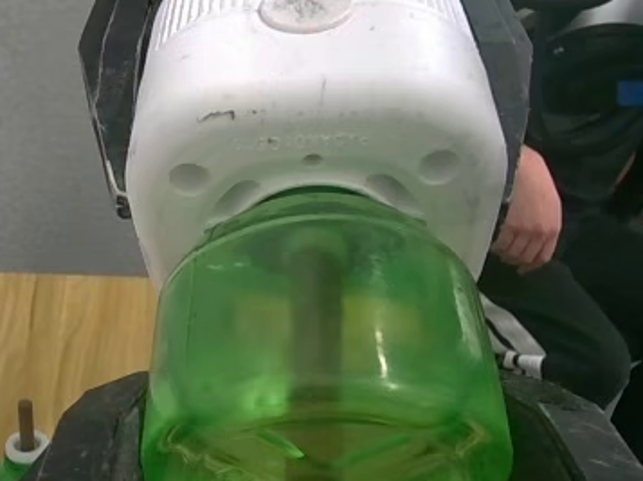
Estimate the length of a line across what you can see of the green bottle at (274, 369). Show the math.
Real span ≈ 3.8 cm
Opposite edges: (152, 369), (494, 369)
Apparent span = 494 - 152 = 342 px
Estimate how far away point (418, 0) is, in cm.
9.3
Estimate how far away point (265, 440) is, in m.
0.074
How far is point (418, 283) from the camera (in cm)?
7.8
